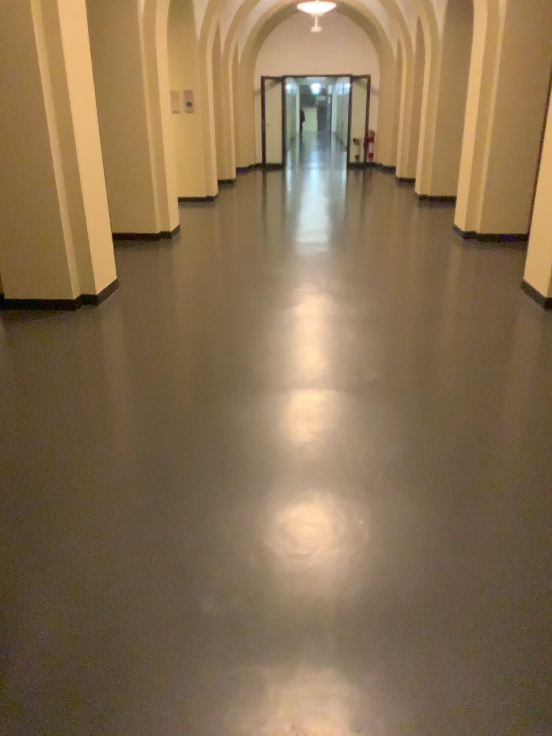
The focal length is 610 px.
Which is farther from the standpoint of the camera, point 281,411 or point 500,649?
point 281,411

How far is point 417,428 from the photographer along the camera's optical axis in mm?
2902

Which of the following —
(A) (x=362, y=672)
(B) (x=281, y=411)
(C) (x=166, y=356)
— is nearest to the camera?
(A) (x=362, y=672)

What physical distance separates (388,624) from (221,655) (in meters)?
0.50

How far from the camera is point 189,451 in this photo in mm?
2730

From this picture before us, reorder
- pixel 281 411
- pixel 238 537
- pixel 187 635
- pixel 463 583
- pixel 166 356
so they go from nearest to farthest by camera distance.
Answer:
pixel 187 635 < pixel 463 583 < pixel 238 537 < pixel 281 411 < pixel 166 356

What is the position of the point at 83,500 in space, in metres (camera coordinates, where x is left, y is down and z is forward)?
(0.75, 0.55, 2.38)

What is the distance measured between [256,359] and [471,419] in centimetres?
135

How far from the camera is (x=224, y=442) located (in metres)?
2.80

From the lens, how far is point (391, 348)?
3877 mm

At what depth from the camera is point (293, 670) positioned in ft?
5.45

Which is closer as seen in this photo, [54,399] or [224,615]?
[224,615]

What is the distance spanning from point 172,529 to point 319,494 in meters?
0.59

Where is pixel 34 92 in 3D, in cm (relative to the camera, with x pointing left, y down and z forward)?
(166, -185, 420)

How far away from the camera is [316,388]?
3338mm

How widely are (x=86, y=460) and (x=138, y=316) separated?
2027mm

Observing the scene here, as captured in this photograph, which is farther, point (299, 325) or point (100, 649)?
point (299, 325)

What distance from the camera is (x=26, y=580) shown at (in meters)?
1.97

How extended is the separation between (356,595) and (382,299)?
10.6 ft

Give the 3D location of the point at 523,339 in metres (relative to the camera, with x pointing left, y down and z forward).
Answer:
(-1.63, -0.14, 3.99)

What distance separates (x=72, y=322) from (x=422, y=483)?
2989 millimetres

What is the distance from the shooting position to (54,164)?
14.3 ft

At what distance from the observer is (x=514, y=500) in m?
2.37
